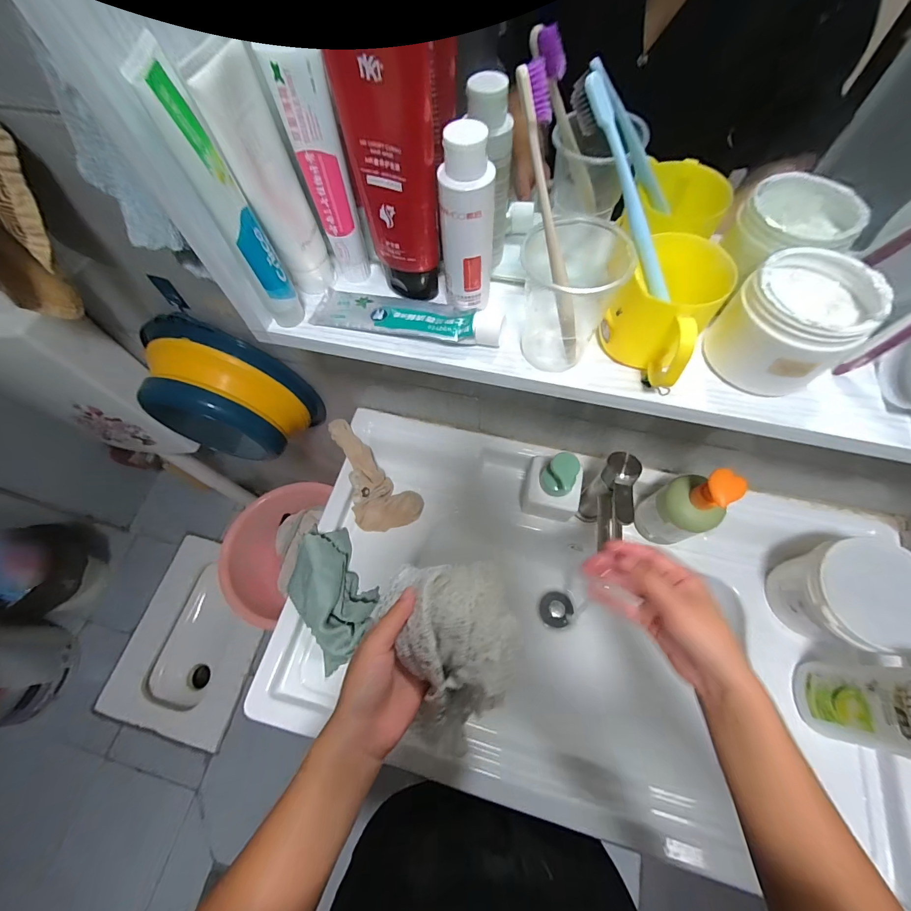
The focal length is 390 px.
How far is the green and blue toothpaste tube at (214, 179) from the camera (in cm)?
26.9
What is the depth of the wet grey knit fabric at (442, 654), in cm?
32.8
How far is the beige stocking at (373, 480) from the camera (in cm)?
62.8
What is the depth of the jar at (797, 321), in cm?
27.3
